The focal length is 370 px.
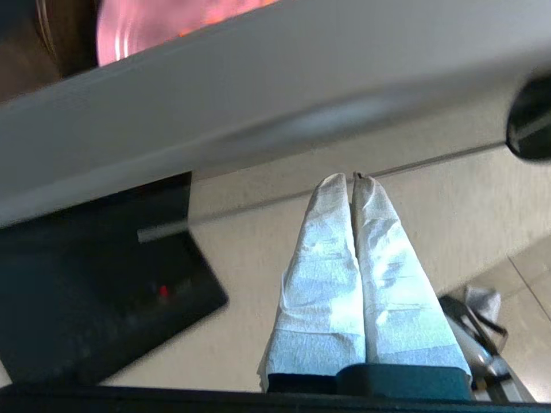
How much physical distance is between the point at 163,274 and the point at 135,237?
5.0 centimetres

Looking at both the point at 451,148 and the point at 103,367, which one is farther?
the point at 103,367

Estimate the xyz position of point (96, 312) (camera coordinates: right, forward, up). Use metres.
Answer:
(-0.199, 0.438, -0.119)

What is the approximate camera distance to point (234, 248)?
389 millimetres

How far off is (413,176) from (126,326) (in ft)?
1.135

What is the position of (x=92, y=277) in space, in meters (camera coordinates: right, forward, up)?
(-0.201, 0.434, -0.079)

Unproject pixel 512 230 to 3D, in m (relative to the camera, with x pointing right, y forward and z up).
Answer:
(0.215, 0.314, -0.022)

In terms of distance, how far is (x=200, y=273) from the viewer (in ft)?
1.314

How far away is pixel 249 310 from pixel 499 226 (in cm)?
25.6

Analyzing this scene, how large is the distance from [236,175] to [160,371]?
0.234 metres

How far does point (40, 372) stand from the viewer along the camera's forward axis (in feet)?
1.541

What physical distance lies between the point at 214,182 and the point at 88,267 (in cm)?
17.7

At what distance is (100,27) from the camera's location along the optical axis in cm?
34.5

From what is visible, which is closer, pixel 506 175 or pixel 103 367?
pixel 506 175

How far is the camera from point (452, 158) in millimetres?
325

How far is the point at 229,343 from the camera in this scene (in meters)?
0.397

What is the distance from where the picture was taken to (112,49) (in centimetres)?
34.7

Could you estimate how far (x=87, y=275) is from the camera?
436mm

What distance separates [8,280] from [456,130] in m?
0.525

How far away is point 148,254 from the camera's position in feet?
1.355
